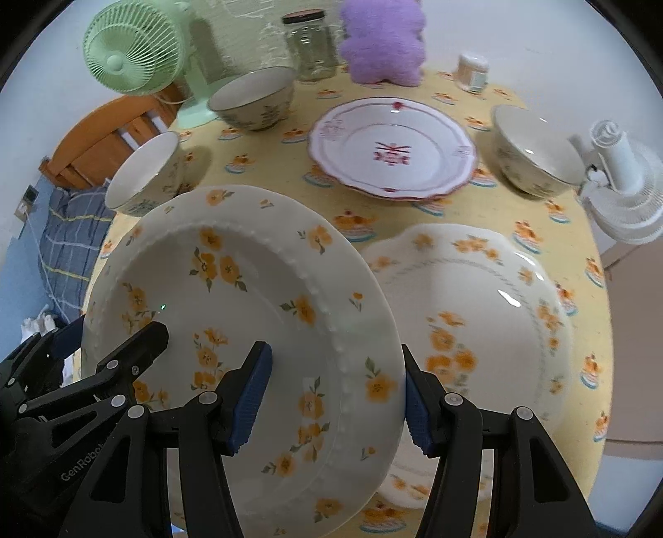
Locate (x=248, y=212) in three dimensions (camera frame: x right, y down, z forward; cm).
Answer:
(-3.9, -3.4, 11.4)

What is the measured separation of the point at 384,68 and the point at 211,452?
45.8 cm

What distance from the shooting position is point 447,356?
17.4 centimetres

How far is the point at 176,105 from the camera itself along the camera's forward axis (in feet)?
1.385

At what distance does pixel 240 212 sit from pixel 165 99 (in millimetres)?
602

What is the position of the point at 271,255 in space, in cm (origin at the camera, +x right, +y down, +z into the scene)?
(-2.6, -1.3, 11.0)

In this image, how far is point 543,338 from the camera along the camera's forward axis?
15.0cm

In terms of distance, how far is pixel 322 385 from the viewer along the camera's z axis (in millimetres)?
104

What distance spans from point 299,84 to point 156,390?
476 mm

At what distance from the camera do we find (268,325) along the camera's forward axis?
0.123m

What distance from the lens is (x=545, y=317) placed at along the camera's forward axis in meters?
0.152

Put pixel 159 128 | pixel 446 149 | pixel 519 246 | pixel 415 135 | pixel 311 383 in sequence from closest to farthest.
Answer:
pixel 311 383 < pixel 519 246 < pixel 446 149 < pixel 415 135 < pixel 159 128

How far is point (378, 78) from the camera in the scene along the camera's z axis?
30.8 centimetres

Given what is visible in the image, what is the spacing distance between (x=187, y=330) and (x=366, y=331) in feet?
0.341

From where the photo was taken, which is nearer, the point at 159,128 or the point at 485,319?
the point at 485,319

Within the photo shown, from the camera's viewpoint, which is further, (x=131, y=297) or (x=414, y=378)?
(x=131, y=297)

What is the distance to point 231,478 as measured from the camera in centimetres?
10.6

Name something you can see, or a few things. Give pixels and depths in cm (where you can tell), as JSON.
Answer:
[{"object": "scalloped orange-flower plate", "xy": [477, 315], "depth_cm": 17.8}, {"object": "red-patterned plate", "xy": [394, 149], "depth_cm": 25.2}, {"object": "white fan", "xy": [622, 186]}, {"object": "small container", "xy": [473, 70]}, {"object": "bench", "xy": [539, 232], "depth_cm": 20.2}]
